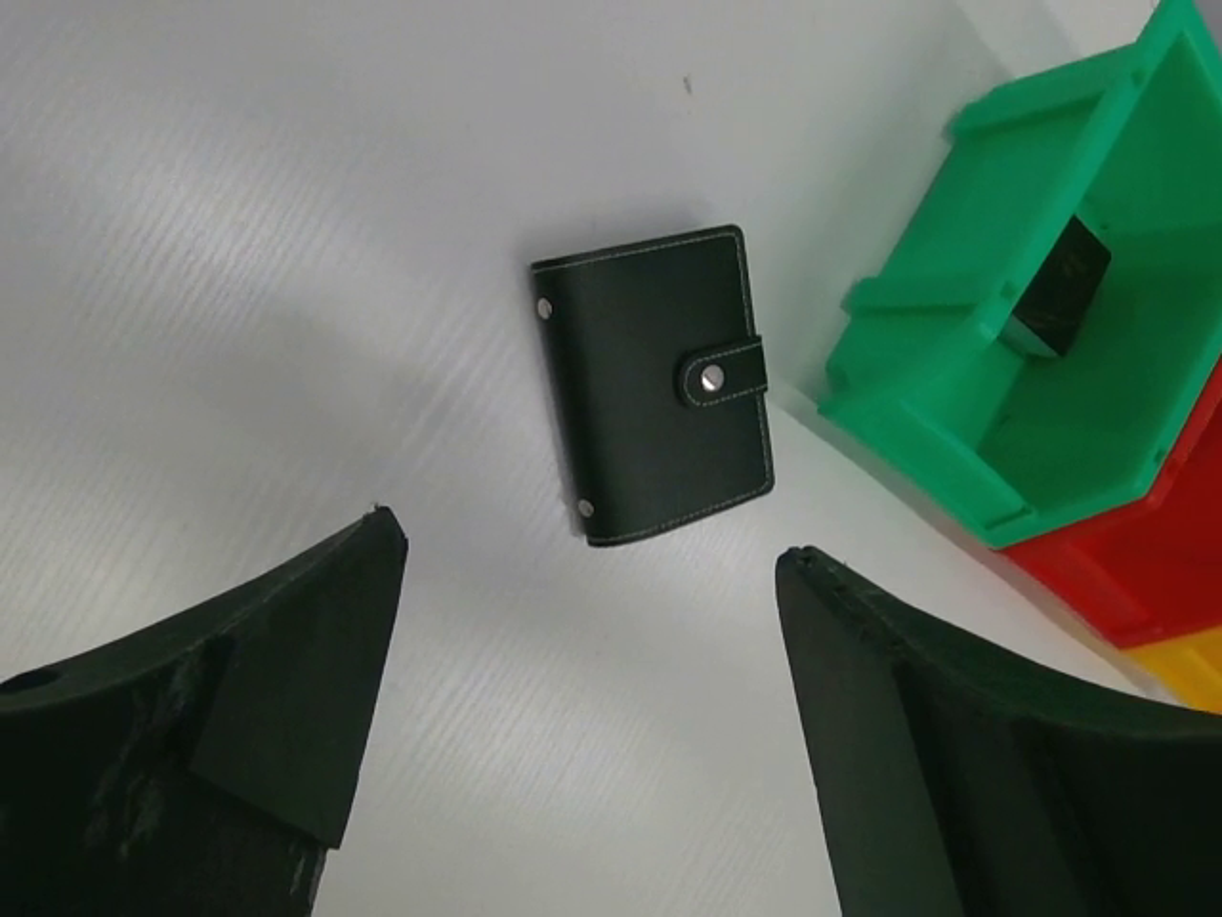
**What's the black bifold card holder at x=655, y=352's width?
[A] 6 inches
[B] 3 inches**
B

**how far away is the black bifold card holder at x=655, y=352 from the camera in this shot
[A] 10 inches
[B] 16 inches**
A

